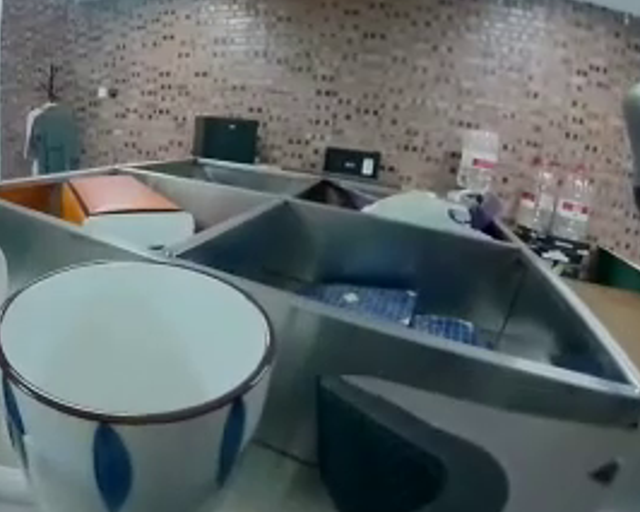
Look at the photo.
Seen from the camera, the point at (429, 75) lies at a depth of 2.85 m.
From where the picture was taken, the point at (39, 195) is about 0.29 m away.
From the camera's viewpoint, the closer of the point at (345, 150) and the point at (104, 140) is the point at (345, 150).
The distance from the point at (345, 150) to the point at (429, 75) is 0.96 m.
